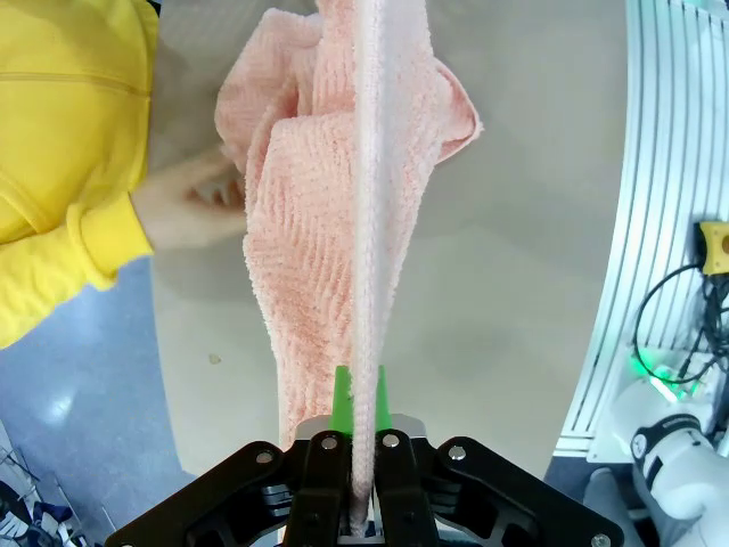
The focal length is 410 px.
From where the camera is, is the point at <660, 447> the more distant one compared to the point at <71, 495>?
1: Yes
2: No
2
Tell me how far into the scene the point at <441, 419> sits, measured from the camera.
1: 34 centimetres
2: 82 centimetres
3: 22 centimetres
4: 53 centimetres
4
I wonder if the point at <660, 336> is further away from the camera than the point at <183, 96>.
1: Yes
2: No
1
